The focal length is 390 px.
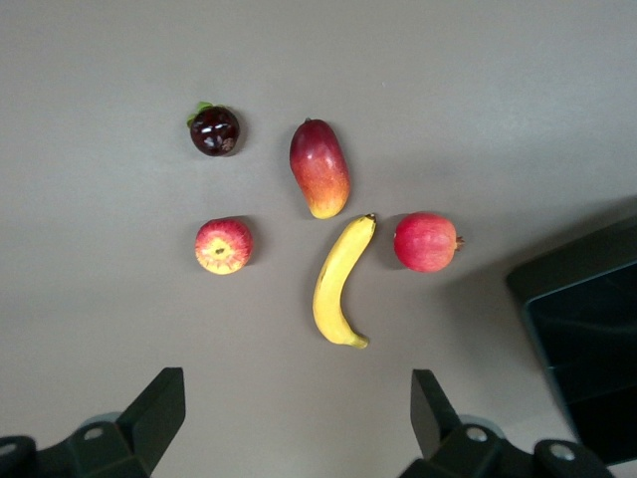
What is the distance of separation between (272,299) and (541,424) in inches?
18.24

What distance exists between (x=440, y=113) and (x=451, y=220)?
0.472ft

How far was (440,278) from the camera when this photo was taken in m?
0.547

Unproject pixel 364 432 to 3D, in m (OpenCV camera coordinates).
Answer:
(0.067, 0.294, 0.596)

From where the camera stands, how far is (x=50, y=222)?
526 millimetres

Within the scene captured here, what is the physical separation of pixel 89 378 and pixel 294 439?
32.4 centimetres

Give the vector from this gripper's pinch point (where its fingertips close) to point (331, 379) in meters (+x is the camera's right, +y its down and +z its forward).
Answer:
(0.026, 0.143, 0.413)

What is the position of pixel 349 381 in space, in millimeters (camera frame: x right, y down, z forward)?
(42, 208, 579)

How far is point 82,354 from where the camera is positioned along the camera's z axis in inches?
22.28

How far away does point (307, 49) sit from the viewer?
485mm

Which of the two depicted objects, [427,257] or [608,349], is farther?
[608,349]

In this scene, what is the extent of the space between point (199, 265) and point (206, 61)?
0.269 meters

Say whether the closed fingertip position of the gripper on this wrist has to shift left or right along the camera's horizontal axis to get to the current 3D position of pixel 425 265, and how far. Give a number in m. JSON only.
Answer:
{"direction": "right", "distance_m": 0.139}

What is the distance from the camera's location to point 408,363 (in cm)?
57.3

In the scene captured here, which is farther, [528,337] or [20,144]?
[528,337]

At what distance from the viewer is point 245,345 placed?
56.5cm

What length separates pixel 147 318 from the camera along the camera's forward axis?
0.556 meters

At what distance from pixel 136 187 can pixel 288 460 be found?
1.543 ft

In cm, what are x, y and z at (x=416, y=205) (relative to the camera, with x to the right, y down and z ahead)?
(12.9, -5.1, 52.6)

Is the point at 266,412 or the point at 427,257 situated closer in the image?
the point at 427,257

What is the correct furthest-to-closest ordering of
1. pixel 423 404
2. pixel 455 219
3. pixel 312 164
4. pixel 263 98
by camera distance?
pixel 455 219 > pixel 263 98 > pixel 312 164 > pixel 423 404

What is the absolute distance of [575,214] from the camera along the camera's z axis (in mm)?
530

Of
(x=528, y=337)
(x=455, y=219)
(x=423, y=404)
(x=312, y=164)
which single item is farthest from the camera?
(x=528, y=337)

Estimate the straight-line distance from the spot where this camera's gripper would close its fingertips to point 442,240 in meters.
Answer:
0.347

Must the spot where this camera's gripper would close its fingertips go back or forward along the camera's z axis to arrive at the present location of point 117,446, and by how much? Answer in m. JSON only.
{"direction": "back", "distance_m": 0.062}

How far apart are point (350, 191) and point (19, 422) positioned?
24.12 inches

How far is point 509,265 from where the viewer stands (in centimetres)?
54.4
